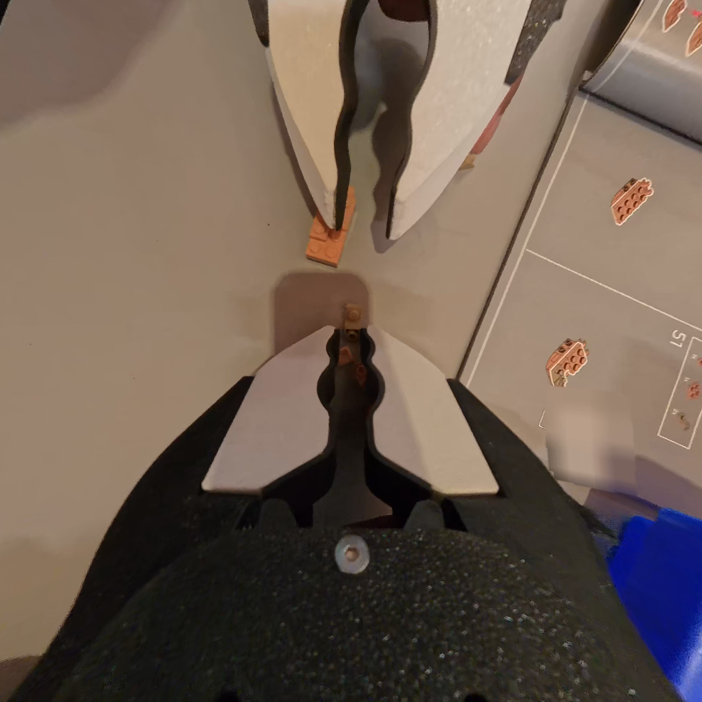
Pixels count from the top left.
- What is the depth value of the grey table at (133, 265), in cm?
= 14.5
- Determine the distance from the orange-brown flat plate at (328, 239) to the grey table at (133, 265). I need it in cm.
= 9.7
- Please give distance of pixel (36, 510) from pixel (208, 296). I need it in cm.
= 12.5
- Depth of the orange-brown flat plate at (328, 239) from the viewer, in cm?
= 14.1
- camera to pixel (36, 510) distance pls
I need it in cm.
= 13.5
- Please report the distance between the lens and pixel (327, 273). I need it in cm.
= 14.9
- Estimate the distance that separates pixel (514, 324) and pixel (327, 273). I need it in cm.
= 9.8
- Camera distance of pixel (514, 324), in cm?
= 14.9
